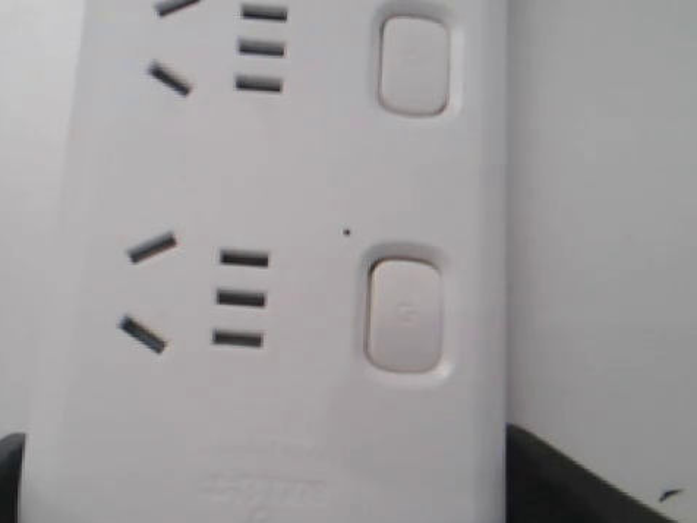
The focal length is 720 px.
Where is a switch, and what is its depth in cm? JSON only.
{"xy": [404, 314], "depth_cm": 10.9}
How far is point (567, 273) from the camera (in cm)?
14.5
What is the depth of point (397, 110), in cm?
11.7
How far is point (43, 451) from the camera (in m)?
0.103
